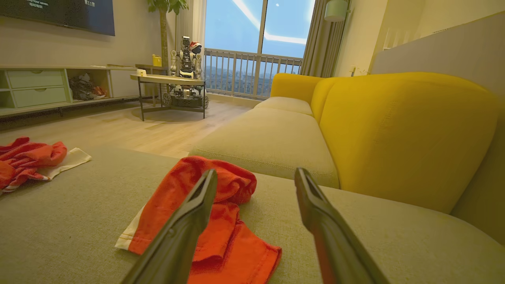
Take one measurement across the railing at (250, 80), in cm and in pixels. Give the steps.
Physical span ≈ 84.4 cm
Edge pixels: (249, 96), (253, 53)
Apparent span = √((253 - 249)² + (96 - 53)²) = 43 px
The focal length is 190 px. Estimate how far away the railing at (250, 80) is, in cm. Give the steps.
Depth = focal length · physical span / apparent span = 190 · 84.4 / 43 = 372.9 cm
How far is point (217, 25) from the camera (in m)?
3.802
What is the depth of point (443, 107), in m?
0.466
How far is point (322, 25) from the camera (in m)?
3.196
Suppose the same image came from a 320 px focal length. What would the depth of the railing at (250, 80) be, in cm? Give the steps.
Depth = focal length · physical span / apparent span = 320 · 84.4 / 43 = 628.1 cm
